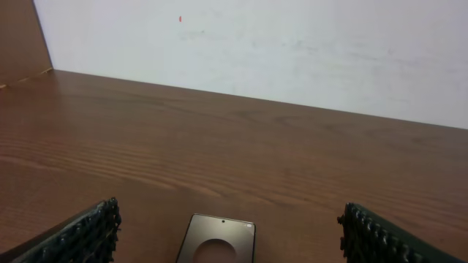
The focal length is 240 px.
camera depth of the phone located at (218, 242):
25.7 cm
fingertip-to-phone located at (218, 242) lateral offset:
Left: 1.9 cm
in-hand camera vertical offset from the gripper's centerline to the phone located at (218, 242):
Down: 14.9 cm
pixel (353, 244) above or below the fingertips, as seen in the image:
Below
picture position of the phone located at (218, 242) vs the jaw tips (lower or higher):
Lower
